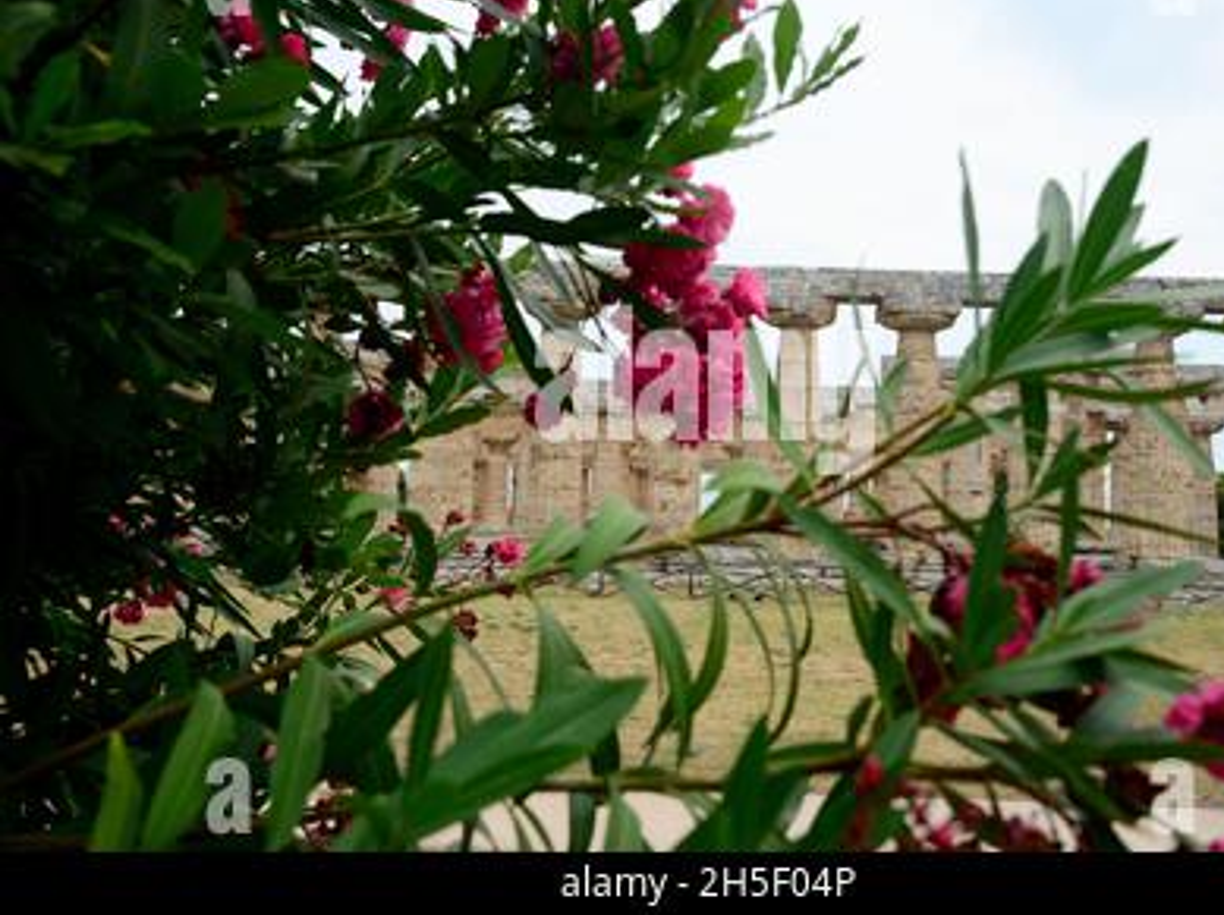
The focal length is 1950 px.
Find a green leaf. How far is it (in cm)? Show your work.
Pixel: (517, 753)
Edge pixels: (404, 819), (643, 683)
Size in the image = √((643 - 404)² + (819 - 683)²) = 275 px
True size ≈ 13.8 cm
Depth = focal length · true size / size in the image = 1950 · 13.8 / 275 = 97.9 cm
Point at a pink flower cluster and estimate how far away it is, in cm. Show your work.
Pixel: (696, 319)
Edge pixels: (690, 171), (690, 441)
Size in the image = 441 - 171 = 270 px
True size ≈ 15.6 cm
Depth = focal length · true size / size in the image = 1950 · 15.6 / 270 = 112.7 cm
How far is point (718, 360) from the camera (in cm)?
112.8
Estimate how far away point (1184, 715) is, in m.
0.97
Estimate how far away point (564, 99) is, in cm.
109.6
